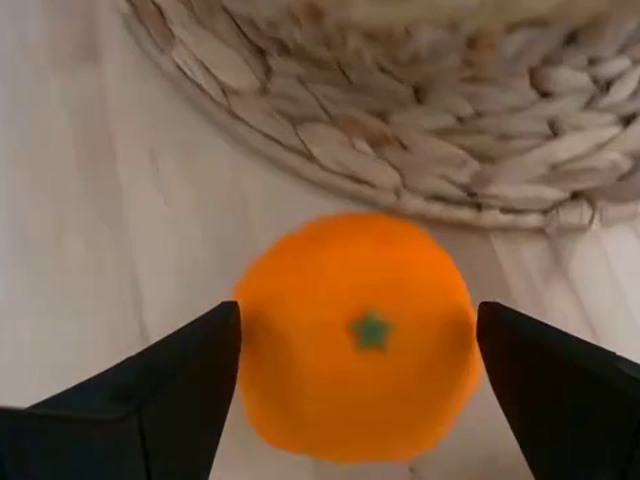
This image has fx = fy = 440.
What horizontal-and-vertical displacement aligns the gripper with the orange at <360, 387>? Report lengths in inches. 0.1 inches left / 0.4 inches down
